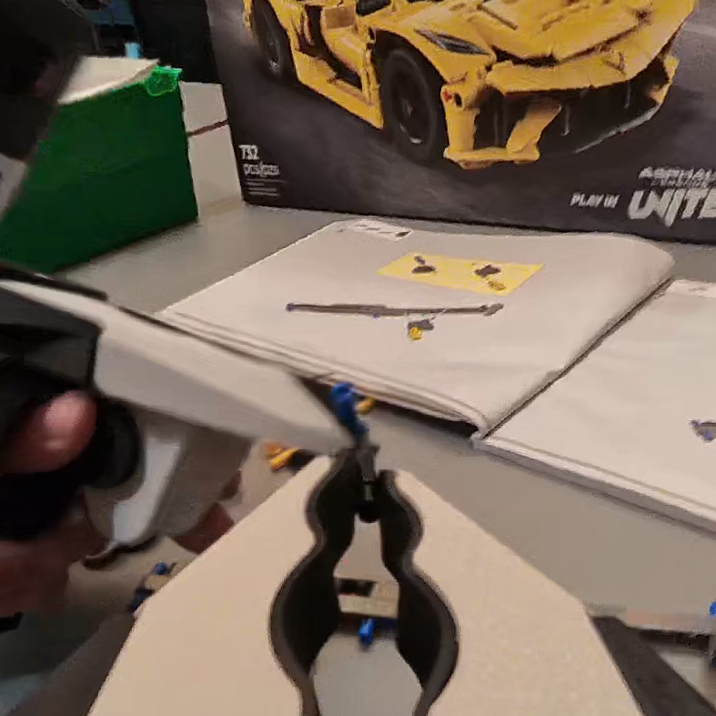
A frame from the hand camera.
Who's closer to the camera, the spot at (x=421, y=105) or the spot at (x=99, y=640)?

The spot at (x=99, y=640)

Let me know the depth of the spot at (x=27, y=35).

243 mm

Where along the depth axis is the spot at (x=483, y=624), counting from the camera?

88 mm

